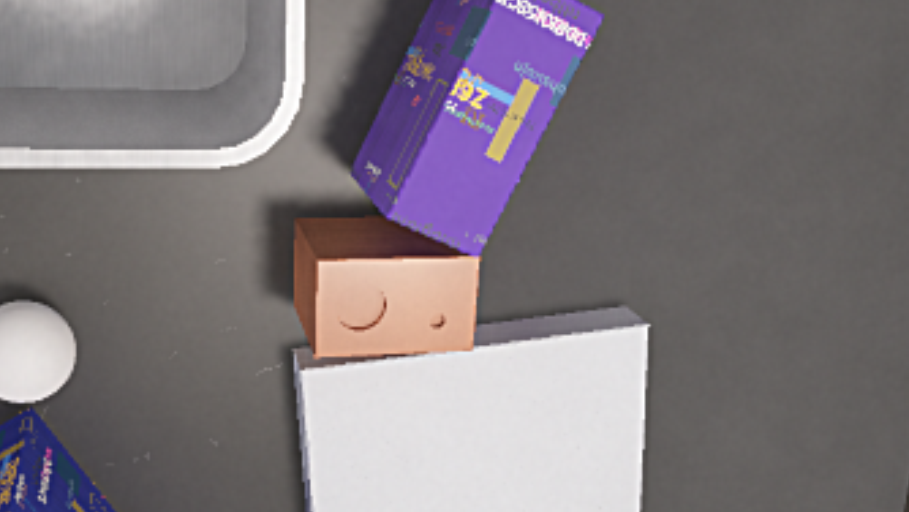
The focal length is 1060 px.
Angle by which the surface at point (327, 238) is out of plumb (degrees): 0
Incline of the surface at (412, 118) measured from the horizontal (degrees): 90
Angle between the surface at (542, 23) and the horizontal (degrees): 0
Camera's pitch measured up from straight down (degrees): 24
